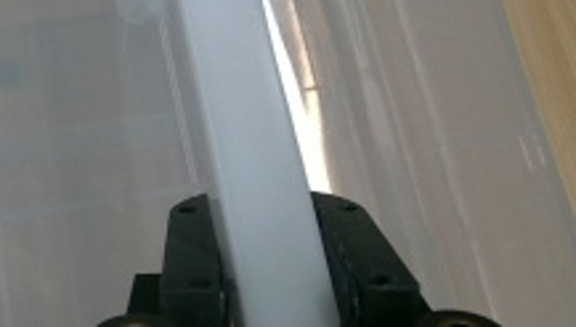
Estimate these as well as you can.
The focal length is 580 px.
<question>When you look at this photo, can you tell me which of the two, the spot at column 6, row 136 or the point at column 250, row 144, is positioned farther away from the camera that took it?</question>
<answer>spot at column 6, row 136</answer>
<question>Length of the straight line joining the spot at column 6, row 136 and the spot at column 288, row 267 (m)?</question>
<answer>0.260</answer>
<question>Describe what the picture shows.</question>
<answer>A close-up shows two black gripper fingers on either side of a smooth, pale strip, with clear plastic around it and a light wood-coloured surface at the upper right.</answer>
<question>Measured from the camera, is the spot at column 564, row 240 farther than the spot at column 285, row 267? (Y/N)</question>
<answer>Y</answer>
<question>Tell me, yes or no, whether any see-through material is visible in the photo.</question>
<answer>Yes, there is see-through material in the photo.</answer>
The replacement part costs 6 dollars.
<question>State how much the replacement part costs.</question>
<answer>The replacement part costs 6 dollars.</answer>
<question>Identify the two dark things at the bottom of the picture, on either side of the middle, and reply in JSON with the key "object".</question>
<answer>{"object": "black gripper fingers"}</answer>
